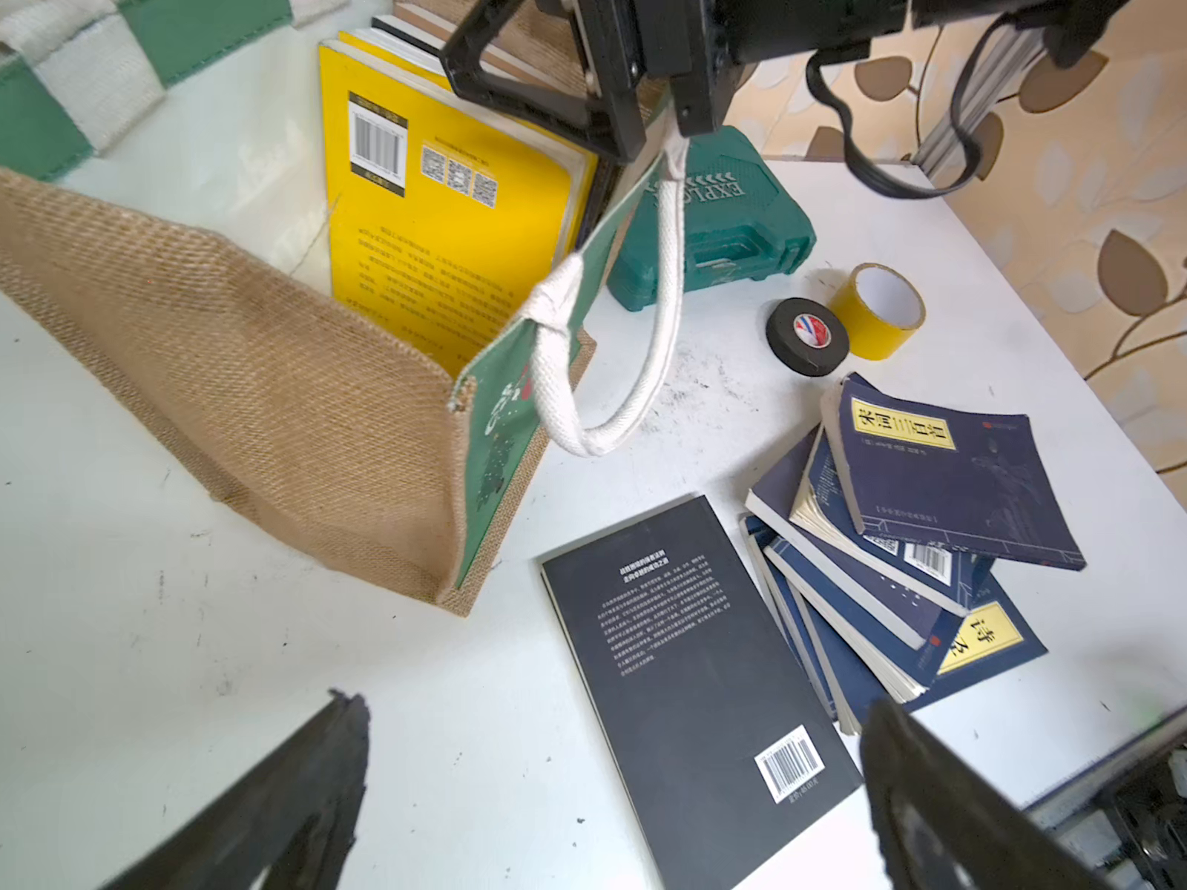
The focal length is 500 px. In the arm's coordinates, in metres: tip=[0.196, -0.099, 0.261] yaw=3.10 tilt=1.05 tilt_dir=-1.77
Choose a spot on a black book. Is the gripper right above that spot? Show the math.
Black book: pixel (728, 749)
Where the gripper would land: (509, 759)
Error right in the picture ≈ 0.141 m
Error up in the picture ≈ 0.005 m
Picture right, in the arm's axes = (cos(yaw), sin(yaw)) = (cos(3.10), sin(3.10)) = (-0.999, 0.042)
Picture up, in the arm's axes = (-sin(yaw), cos(yaw)) = (-0.042, -0.999)
Move = error right · picture right + error up · picture up = 0.141 · (-0.999, 0.042) + 0.005 · (-0.042, -0.999) = (-0.141, 0.001) m
New position = tip + move = (0.196, -0.099) + (-0.141, 0.001) = (0.055, -0.098) m
Length of the move = √((-0.141)² + 0.001²) = 0.141 m
Lined up (within 0.02 m)? 0.141 ≥ 0.02, so no
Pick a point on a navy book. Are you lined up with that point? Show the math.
Navy book: pixel (941, 471)
Where the gripper would land: (509, 759)
Error right in the picture ≈ 0.313 m
Error up in the picture ≈ 0.183 m
Picture right, in the arm's axes = (cos(yaw), sin(yaw)) = (cos(3.10), sin(3.10)) = (-0.999, 0.042)
Picture up, in the arm's axes = (-sin(yaw), cos(yaw)) = (-0.042, -0.999)
Move = error right · picture right + error up · picture up = 0.313 · (-0.999, 0.042) + 0.183 · (-0.042, -0.999) = (-0.320, -0.170) m
New position = tip + move = (0.196, -0.099) + (-0.320, -0.170) = (-0.124, -0.269) m
Length of the move = √((-0.320)² + (-0.170)²) = 0.362 m
Lined up (within 0.02 m)? 0.362 ≥ 0.02, so no
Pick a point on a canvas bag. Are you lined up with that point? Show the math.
Canvas bag: pixel (377, 458)
Where the gripper would land: (509, 759)
Error right in the picture ≈ -0.072 m
Error up in the picture ≈ 0.084 m
Picture right, in the arm's axes = (cos(yaw), sin(yaw)) = (cos(3.10), sin(3.10)) = (-0.999, 0.042)
Picture up, in the arm's axes = (-sin(yaw), cos(yaw)) = (-0.042, -0.999)
Move = error right · picture right + error up · picture up = -0.072 · (-0.999, 0.042) + 0.084 · (-0.042, -0.999) = (0.068, -0.087) m
New position = tip + move = (0.196, -0.099) + (0.068, -0.087) = (0.264, -0.186) m
Length of the move = √(0.068² + (-0.087)²) = 0.110 m
Lined up (within 0.02 m)? 0.110 ≥ 0.02, so no
